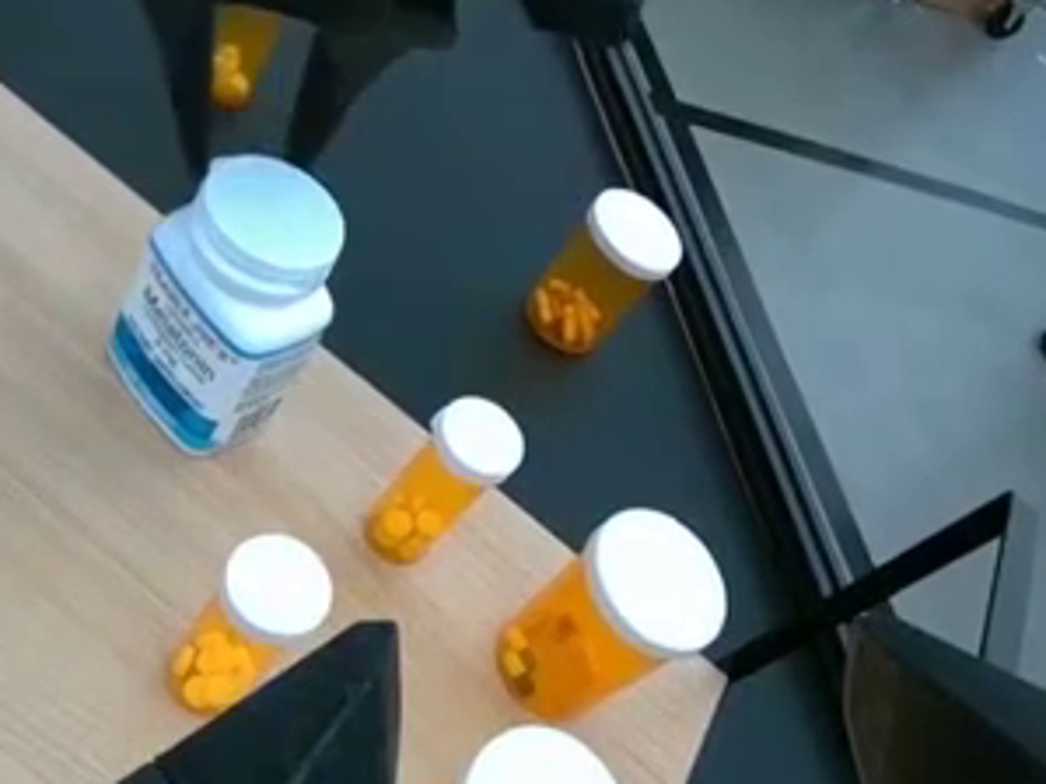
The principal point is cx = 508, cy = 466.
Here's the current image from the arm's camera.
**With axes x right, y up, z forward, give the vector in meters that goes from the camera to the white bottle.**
-0.077, 0.041, 0.296

